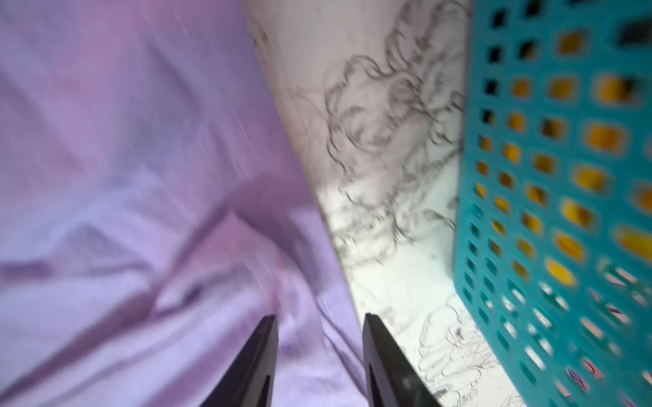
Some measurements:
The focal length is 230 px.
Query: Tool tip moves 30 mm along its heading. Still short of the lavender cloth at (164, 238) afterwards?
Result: nope
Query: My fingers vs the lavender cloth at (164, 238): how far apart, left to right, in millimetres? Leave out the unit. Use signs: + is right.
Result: -66
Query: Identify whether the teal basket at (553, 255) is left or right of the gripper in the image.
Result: right
